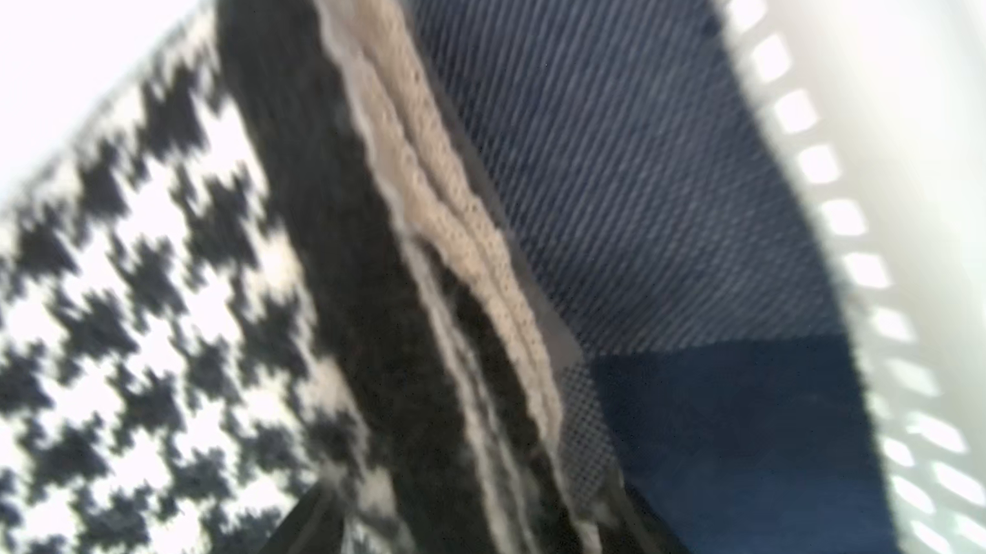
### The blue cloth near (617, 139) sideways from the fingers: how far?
About 30 mm to the right.

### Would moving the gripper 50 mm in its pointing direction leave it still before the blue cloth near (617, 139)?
no

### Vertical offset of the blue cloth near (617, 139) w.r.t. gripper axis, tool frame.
68 mm up in the wrist view.

